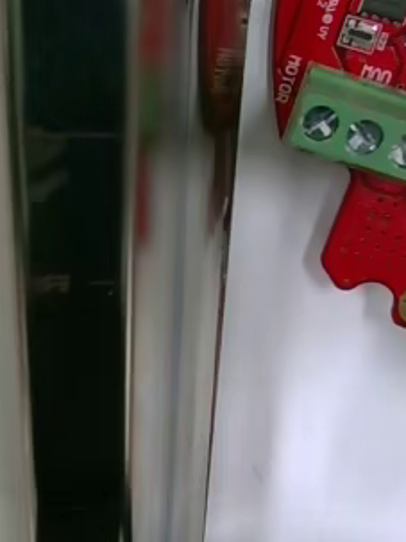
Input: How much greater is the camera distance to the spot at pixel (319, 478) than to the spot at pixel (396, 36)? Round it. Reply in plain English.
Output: By about 1 inch.
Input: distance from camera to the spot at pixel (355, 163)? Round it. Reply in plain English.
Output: 3 inches.
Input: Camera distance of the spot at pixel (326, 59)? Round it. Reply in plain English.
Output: Close to 3 inches.
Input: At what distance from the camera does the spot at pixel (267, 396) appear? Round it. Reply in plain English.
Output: I'd estimate 4 inches.
